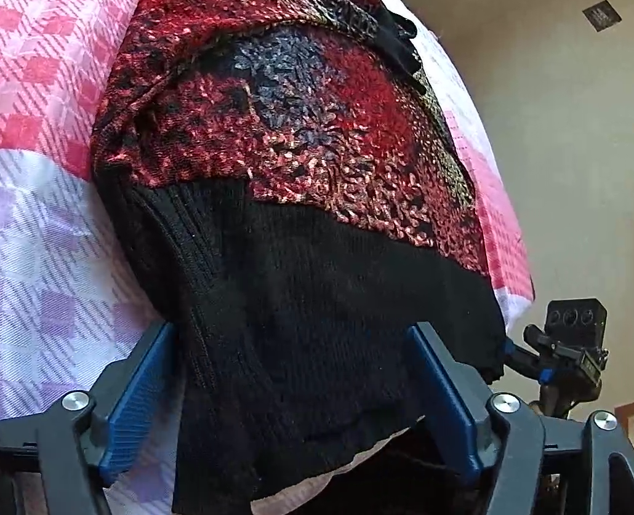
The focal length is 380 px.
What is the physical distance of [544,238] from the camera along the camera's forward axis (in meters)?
1.516

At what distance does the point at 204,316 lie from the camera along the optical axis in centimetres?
12.1

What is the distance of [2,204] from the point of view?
0.081 meters

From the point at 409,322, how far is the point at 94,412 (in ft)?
0.665

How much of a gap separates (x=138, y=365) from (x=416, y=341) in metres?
0.078

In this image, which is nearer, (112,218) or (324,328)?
(112,218)

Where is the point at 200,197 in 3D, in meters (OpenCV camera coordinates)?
(-0.045, -0.023, 0.140)

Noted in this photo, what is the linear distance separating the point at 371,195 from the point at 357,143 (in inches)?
1.64

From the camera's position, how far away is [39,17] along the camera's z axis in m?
0.097

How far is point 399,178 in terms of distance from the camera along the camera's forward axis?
11.85 inches

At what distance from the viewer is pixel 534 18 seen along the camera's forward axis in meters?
1.497

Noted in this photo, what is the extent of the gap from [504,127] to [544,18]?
2.306 feet

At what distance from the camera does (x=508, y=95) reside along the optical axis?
1.635m

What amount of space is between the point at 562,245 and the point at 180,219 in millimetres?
1763

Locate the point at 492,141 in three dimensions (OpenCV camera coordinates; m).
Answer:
(0.893, -0.559, 1.697)

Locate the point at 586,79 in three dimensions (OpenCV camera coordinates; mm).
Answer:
(1354, -826, 1358)

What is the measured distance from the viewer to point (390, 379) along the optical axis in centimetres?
20.1

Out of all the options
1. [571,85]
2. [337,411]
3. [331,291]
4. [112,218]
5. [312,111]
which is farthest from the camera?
[571,85]

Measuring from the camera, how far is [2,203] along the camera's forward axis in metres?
0.081

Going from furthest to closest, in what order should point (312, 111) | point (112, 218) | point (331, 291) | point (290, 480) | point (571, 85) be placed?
point (571, 85)
point (312, 111)
point (331, 291)
point (290, 480)
point (112, 218)

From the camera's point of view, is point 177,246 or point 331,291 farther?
point 331,291

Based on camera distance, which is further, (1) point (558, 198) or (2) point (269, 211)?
(1) point (558, 198)

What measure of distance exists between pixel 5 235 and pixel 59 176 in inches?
1.08
